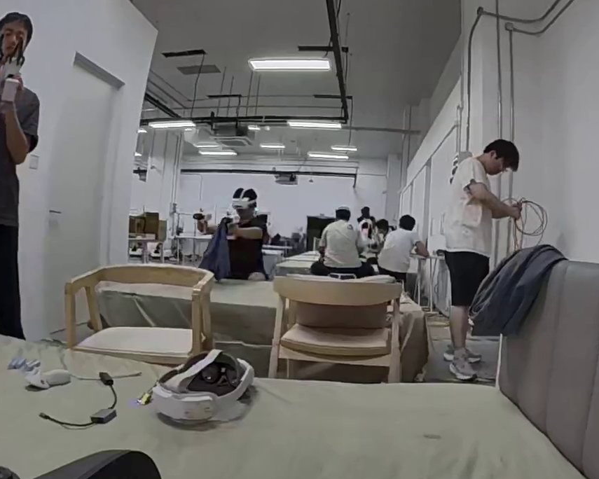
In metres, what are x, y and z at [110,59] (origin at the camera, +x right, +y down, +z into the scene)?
(-1.854, -1.659, 3.331)

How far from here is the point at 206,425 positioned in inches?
30.10

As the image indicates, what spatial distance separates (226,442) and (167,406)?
156 millimetres

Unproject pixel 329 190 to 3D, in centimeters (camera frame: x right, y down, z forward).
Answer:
(55.5, -93.5, 752.1)

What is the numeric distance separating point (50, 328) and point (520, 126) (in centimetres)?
459.6

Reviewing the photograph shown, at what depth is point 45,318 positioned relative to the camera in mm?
2840

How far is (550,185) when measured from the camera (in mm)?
3101

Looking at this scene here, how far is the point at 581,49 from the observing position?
2454 mm

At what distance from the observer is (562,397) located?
0.591 m

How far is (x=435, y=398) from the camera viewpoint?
915mm

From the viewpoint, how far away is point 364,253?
5.355 meters

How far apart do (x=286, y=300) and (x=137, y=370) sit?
0.836m

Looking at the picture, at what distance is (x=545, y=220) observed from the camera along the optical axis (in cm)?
317.8

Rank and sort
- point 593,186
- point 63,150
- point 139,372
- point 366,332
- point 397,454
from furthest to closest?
point 63,150 > point 593,186 > point 366,332 > point 139,372 > point 397,454

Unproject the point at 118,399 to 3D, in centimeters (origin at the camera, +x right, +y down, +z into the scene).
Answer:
(-44.5, 36.5, 85.2)

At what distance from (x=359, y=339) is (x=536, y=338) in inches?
38.94

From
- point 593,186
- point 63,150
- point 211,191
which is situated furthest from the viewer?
point 211,191

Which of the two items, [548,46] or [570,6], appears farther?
[548,46]

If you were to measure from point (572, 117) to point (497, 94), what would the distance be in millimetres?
907

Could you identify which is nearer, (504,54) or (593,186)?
(593,186)

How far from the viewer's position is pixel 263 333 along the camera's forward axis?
2.096 metres

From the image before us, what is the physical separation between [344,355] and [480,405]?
2.623ft
